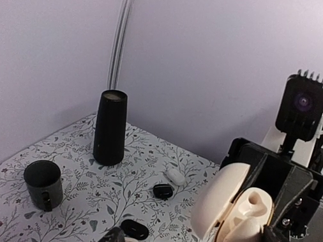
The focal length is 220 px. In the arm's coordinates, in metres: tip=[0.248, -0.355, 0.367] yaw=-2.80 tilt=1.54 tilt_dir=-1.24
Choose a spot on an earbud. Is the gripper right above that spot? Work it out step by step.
Earbud: at (246, 220)
Where the gripper would land: (193, 239)
Error right in the picture ≈ 0.023 m
Error up in the picture ≈ 0.007 m
Picture right, in the arm's axes = (cos(yaw), sin(yaw)) = (cos(-2.80), sin(-2.80)) = (-0.942, -0.335)
Picture up, in the arm's axes = (-sin(yaw), cos(yaw)) = (0.335, -0.942)
Move = error right × picture right + error up × picture up = 0.023 × (-0.942, -0.335) + 0.007 × (0.335, -0.942) = (-0.019, -0.014) m
New position = tip + move = (0.248, -0.355) + (-0.019, -0.014) = (0.229, -0.369) m
Length of the move = √((-0.019)² + (-0.014)²) = 0.024 m
Lined up (within 0.02 m)? 0.024 ≥ 0.02, so no
